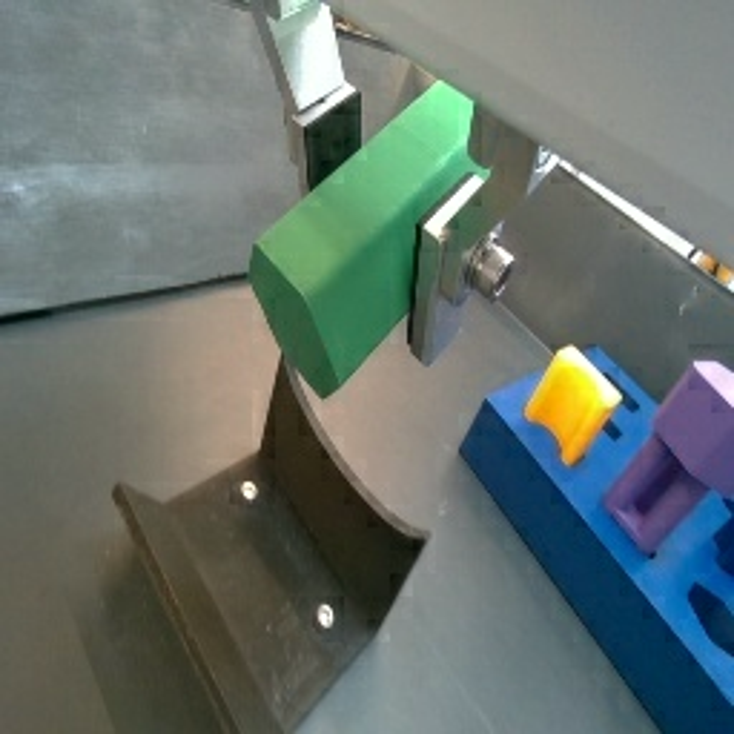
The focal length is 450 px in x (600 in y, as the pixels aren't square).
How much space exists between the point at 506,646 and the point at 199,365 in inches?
10.54

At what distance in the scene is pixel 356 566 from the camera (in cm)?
26.3

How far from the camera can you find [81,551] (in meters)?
0.237

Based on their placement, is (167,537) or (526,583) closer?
(167,537)

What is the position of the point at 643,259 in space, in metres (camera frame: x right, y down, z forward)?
(0.334, -0.095, 0.521)

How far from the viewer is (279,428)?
0.290 m

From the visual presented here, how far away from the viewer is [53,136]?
0.330 m

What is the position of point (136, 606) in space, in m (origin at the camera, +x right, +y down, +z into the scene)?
(-0.115, 0.093, 0.230)

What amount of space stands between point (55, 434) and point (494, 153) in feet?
0.936

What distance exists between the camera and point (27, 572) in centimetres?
22.2

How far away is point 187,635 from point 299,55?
7.07 inches

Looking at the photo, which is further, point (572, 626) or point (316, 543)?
point (572, 626)

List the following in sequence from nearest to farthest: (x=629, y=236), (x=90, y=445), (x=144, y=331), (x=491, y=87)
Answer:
(x=491, y=87) < (x=90, y=445) < (x=144, y=331) < (x=629, y=236)

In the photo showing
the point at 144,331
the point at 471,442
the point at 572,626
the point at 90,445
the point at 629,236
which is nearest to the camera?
the point at 90,445

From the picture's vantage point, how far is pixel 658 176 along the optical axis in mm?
55

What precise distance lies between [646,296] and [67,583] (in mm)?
586

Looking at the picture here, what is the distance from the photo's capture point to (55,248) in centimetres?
32.6

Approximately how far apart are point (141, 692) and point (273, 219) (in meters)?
0.343

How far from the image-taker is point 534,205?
58.8cm

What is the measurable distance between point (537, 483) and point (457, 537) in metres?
0.070

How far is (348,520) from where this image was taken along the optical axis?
26.0 cm

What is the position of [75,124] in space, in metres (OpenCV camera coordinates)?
(-0.218, -0.140, 0.341)
